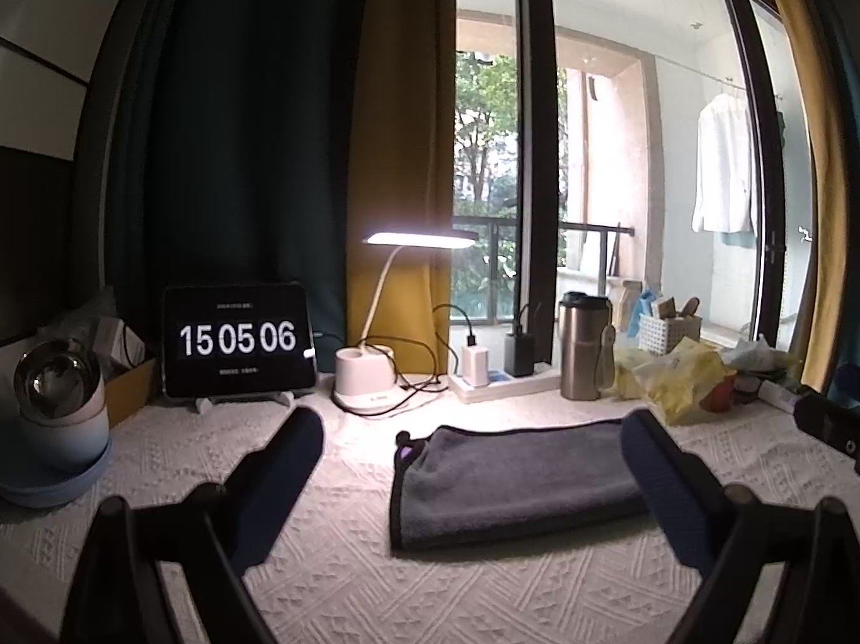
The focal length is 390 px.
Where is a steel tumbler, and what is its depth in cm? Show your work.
Location: (585, 347)
Opposite edges: (561, 345), (611, 346)
Size in the image = √((611 - 561)² + (346 - 345)²) = 50 px
Actual size ≈ 7.7 cm
Depth = focal length × actual size / size in the image = 390 × 7.7 / 50 = 60.1 cm
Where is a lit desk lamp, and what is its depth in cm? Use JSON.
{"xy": [371, 379], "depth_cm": 56.9}
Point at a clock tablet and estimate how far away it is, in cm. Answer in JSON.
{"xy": [239, 341], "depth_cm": 51.9}
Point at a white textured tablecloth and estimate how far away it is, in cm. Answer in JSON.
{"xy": [472, 599], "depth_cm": 21.4}
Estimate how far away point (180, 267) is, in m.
0.541
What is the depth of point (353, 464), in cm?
38.7
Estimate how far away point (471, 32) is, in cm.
104.1
